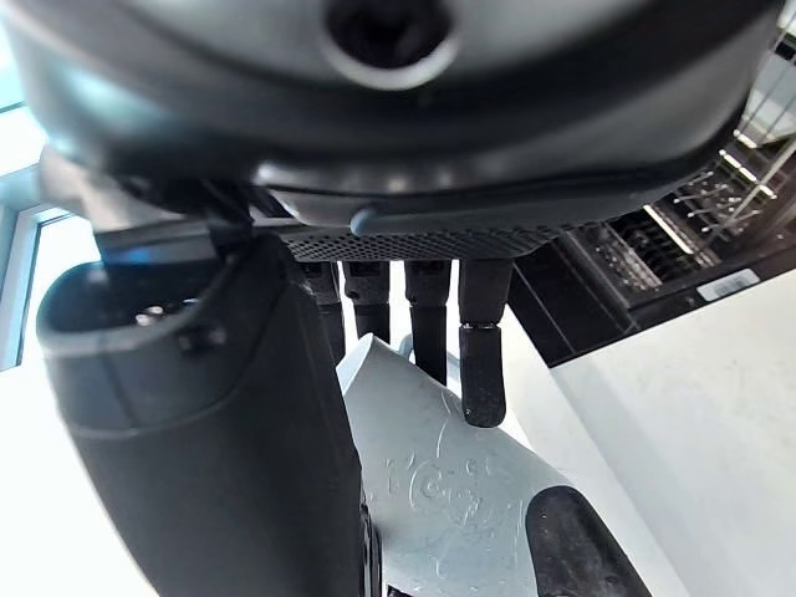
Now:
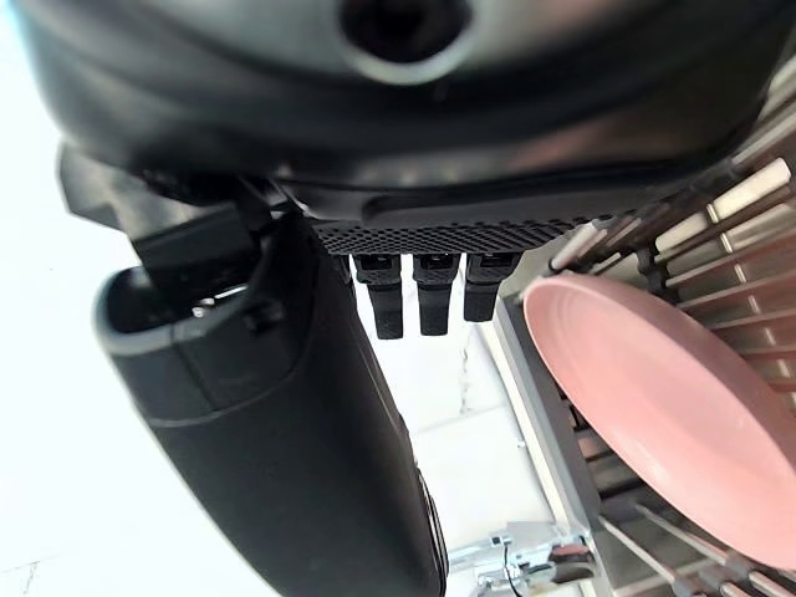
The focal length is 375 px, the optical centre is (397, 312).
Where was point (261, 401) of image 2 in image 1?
on the gripper
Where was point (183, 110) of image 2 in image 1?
on the gripper
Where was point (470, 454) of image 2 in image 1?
out of view
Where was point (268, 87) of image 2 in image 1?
on the gripper
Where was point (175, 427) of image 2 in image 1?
on the gripper
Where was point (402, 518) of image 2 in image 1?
on the gripper
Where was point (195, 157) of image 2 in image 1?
on the gripper
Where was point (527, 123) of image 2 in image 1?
on the gripper
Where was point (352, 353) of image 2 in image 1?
on the gripper
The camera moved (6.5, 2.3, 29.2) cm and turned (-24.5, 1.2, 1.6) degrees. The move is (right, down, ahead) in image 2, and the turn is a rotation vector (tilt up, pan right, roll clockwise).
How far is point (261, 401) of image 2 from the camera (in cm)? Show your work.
In image 1: it moves with the camera, so can't triangulate
Depth ≈ 5.0 cm
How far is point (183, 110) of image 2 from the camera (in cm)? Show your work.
In image 1: it moves with the camera, so can't triangulate
Depth ≈ 4.3 cm
